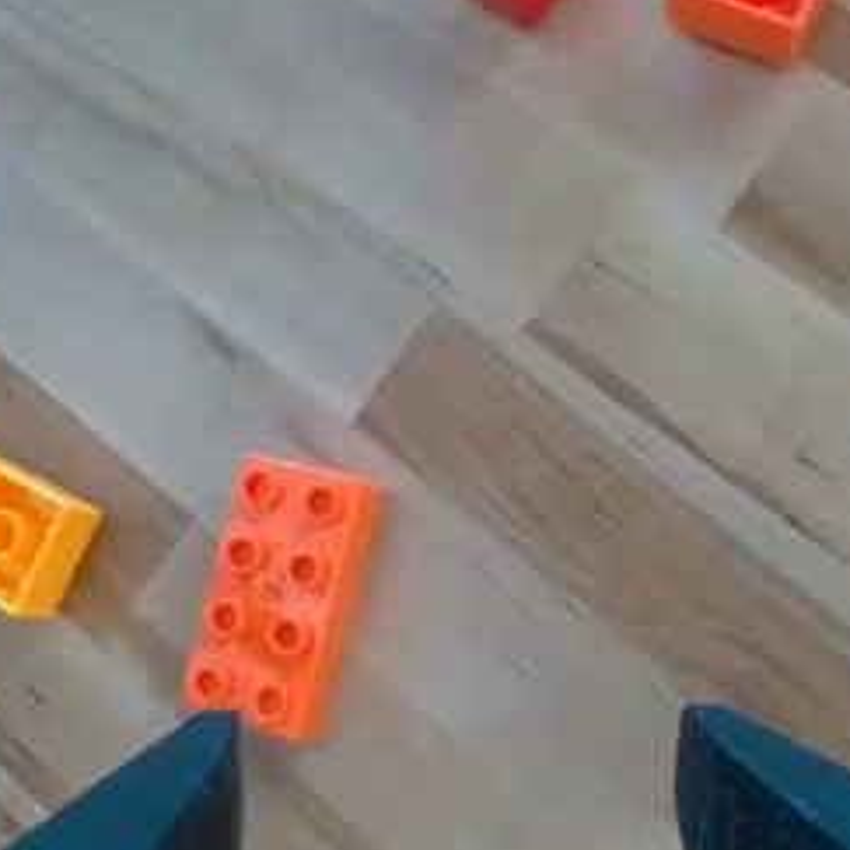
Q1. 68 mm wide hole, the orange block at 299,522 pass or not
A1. Yep.

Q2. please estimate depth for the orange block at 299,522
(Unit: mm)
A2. From where the picture was taken, the orange block at 299,522 is about 273 mm away.

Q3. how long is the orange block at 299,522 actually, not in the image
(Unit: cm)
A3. In real life, the orange block at 299,522 is about 6.2 cm long.

